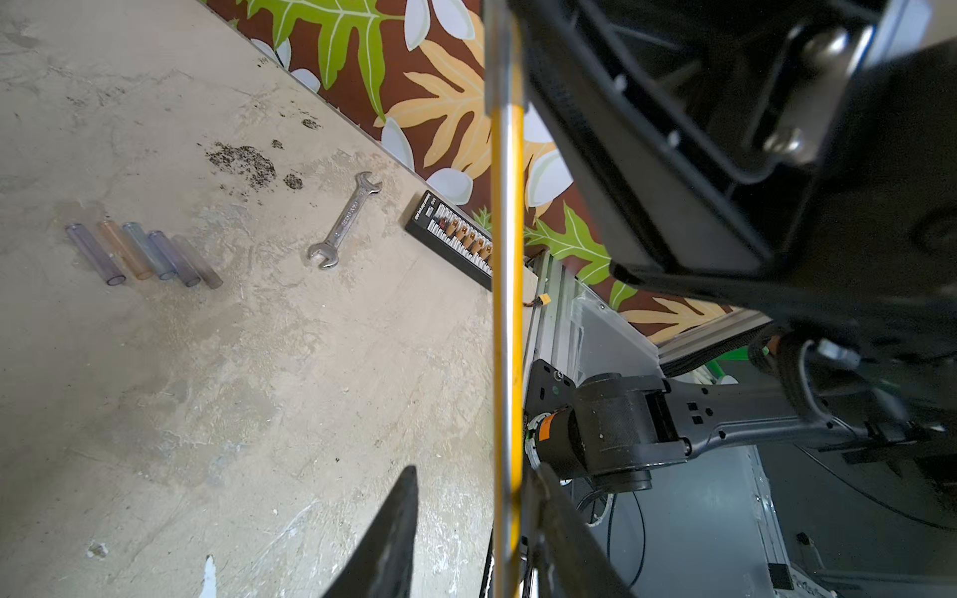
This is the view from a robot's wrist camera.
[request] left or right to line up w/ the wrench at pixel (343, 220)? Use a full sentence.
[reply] To line up with the wrench at pixel (343, 220), the gripper must shift left.
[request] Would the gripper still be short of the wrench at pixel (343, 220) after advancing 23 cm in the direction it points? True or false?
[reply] True
